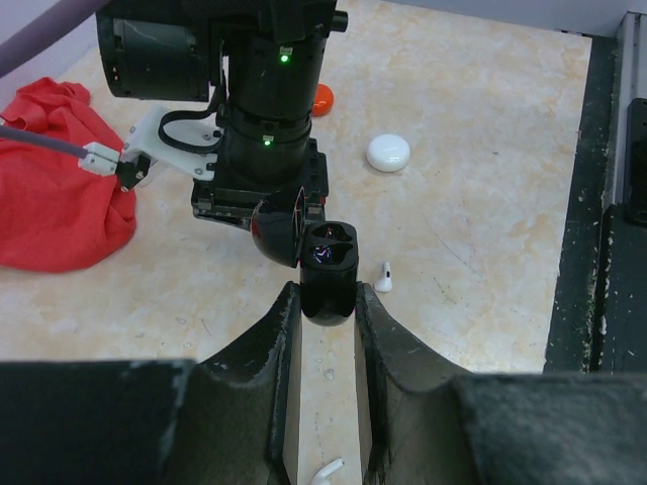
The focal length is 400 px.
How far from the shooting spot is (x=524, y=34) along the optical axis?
58.2cm

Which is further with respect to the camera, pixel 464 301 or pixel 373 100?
pixel 373 100

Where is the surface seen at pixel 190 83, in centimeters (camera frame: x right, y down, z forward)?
(-7.8, -9.0, 22.1)

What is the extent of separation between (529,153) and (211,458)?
0.506 meters

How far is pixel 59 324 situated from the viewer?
0.367 meters

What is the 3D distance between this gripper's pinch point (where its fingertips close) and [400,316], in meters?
0.224

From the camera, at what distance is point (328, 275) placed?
0.418 ft

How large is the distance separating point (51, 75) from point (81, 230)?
1.108 feet

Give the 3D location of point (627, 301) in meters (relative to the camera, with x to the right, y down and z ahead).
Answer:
(0.271, 0.053, 0.354)

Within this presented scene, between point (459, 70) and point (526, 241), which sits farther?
point (459, 70)

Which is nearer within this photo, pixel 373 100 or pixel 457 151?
pixel 457 151

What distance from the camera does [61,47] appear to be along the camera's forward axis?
56.9 centimetres

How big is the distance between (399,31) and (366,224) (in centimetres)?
36.3

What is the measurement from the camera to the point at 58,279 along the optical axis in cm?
39.3

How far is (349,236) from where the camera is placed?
142 mm

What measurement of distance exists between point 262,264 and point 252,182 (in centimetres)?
12.8

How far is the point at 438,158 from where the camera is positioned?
45.8 centimetres

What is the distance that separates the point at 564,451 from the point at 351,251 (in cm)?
10.7

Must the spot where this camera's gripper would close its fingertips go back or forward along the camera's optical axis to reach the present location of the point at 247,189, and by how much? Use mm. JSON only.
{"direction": "forward", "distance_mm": 132}

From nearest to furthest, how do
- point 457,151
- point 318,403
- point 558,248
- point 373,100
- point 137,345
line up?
1. point 318,403
2. point 137,345
3. point 558,248
4. point 457,151
5. point 373,100

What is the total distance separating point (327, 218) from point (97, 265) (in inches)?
9.45

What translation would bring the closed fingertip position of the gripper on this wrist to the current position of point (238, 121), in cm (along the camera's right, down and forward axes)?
(-5.9, -9.7, 10.4)

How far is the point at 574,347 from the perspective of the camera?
1.121ft

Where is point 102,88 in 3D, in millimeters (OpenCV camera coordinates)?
(-321, -220, 555)

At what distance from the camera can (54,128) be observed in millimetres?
446

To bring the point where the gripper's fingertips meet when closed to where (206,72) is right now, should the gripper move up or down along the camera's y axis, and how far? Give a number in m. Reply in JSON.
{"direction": "up", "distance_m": 0.115}

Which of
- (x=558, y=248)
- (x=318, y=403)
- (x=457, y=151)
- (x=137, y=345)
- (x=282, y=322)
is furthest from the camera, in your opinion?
(x=457, y=151)
